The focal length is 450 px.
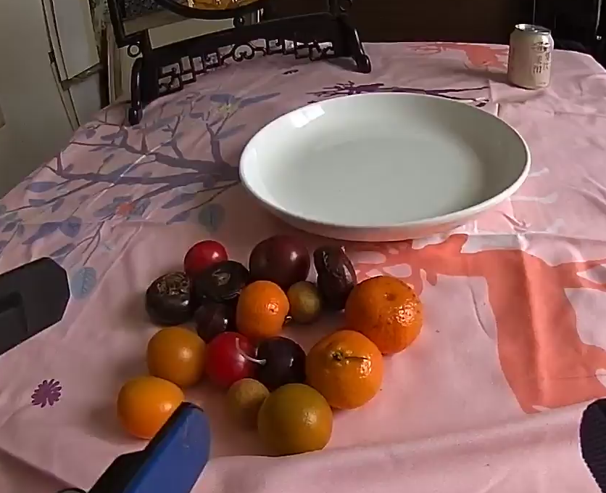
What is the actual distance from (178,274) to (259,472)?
0.17m

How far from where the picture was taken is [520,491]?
0.16m

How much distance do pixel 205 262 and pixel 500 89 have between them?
475 millimetres

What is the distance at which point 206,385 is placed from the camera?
252 mm

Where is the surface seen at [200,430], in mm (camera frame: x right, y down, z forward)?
(-28, 46, 105)

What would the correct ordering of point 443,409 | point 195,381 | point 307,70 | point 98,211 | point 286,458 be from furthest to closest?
point 307,70 → point 98,211 → point 195,381 → point 443,409 → point 286,458

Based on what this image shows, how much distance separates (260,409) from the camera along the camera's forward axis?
0.21m

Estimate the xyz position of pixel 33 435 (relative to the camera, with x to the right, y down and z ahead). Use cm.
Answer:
(-16.8, 10.5, 21.5)

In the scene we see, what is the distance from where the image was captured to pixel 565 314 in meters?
0.25

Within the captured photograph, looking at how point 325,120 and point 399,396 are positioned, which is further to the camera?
point 325,120

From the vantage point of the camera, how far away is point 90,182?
1.699ft

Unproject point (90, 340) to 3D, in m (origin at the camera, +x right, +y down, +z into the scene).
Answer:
(-0.161, 0.065, 0.301)

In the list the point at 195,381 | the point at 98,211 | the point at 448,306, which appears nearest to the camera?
the point at 195,381

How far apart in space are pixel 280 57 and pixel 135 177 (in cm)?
42.7

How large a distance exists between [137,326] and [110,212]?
0.18 meters

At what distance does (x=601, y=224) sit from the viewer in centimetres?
30.3

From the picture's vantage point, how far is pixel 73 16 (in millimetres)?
1354

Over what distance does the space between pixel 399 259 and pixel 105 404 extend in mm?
226

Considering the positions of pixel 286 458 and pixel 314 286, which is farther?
pixel 314 286

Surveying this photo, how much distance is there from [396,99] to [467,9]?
36.99 inches

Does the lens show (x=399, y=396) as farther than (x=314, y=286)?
No

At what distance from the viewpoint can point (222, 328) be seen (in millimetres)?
263

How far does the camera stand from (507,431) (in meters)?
0.18
